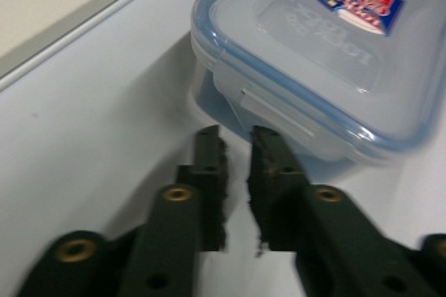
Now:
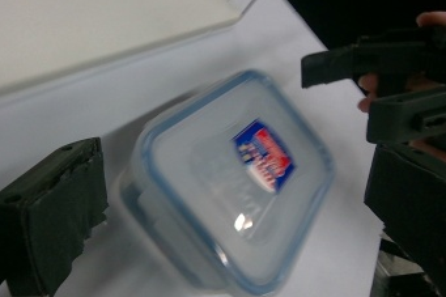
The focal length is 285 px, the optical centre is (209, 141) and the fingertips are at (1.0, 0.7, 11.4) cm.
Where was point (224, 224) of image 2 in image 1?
[326, 79]
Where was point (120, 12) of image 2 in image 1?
out of view
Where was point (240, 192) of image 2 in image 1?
[336, 42]
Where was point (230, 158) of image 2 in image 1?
[311, 8]
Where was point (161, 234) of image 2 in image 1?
[251, 111]
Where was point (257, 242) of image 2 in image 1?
[379, 94]
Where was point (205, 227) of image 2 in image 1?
[301, 83]
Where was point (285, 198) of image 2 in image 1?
[402, 38]
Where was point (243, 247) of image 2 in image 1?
[363, 102]
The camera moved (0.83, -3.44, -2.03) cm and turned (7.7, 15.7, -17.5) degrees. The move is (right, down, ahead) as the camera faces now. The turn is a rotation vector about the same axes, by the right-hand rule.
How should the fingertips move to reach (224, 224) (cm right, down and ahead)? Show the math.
In image 1: (326, 79)
Lens distortion: small
With the camera's turn undone = (326, 79) rotated by (-7.7, -15.7, 17.5) degrees = (248, 144)
Shift in y = 144 - 224 = -80 px
Pixels from centre = 144 - 141 = 3 px
Depth = (focal length * move down - pixels from centre * move ahead) / shift = (285 * (-3.44) - 3 * (-2.03)) / (-80) = (-980.4 - (-6.09)) / (-80) = -974.31 / (-80) = 12.2 cm
Right of the camera = (x - centre x) * depth / focal length = (224 - 209) * 12.2 / 285 = 0.6 cm
Down from the camera = (y - centre y) * depth / focal length = (224 - 141) * 12.2 / 285 = 3.6 cm
Offset = (right, down, depth) - fingertips = (0.6, 3.6, 12.2) - (1.0, 0.7, 11.4) = (-0.4, 2.9, 0.8) cm
Between the fingers? no
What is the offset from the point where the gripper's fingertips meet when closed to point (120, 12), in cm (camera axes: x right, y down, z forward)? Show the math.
In image 1: out of view, so can't triangulate
Estimated depth ≈ 19.8 cm
Right of the camera = (x - centre x) * depth / focal length = (120 - 209) * 19.8 / 285 = -6.2 cm
Down from the camera = (y - centre y) * depth / focal length = (12 - 141) * 19.8 / 285 = -9.0 cm
Offset = (right, down, depth) - fingertips = (-6.2, -9.0, 19.8) - (1.0, 0.7, 11.4) = (-7.2, -9.7, 8.4) cm
Between the fingers? no
